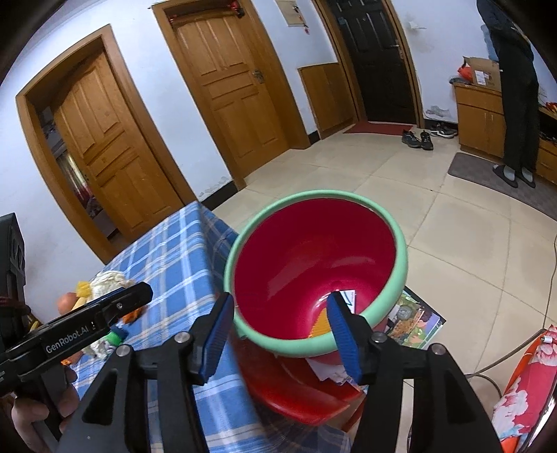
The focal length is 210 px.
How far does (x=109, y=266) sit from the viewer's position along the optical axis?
0.421 m

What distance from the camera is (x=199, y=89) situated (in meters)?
1.296

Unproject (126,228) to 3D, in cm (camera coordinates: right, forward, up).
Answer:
(-151.9, 173.9, 13.4)

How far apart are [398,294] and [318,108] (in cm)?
242.8

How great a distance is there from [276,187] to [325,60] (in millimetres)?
1809

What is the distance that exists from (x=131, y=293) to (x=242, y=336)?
13.8 centimetres

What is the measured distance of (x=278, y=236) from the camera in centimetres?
36.7

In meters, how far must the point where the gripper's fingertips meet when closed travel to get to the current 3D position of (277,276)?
0.268

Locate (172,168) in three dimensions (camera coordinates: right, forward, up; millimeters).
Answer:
(-820, 1426, 562)

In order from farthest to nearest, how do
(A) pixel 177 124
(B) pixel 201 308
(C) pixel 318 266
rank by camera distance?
(A) pixel 177 124
(C) pixel 318 266
(B) pixel 201 308

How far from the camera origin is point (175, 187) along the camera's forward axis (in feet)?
5.224

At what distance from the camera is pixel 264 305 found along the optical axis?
0.363 meters

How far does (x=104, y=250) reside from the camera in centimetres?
128.2

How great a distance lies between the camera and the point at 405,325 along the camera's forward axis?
35.9 centimetres

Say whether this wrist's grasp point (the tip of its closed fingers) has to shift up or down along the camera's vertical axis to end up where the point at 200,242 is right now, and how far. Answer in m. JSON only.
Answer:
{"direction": "up", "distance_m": 0.036}

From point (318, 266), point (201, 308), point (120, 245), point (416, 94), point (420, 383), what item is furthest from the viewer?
point (120, 245)

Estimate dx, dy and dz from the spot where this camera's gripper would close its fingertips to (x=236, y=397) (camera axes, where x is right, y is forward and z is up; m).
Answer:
(-0.035, 0.007, -0.088)

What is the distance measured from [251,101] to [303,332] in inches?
84.41

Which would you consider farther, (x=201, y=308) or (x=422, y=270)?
(x=422, y=270)

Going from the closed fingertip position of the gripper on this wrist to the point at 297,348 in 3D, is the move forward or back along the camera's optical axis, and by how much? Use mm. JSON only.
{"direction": "forward", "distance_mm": 51}

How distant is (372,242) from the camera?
315 millimetres

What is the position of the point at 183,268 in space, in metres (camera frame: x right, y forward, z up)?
(-0.139, 0.287, -0.039)

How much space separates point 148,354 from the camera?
0.216ft

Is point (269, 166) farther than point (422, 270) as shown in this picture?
Yes

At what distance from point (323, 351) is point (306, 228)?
0.232 meters

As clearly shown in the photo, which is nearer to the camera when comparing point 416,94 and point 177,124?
point 177,124

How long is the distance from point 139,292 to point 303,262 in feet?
1.045
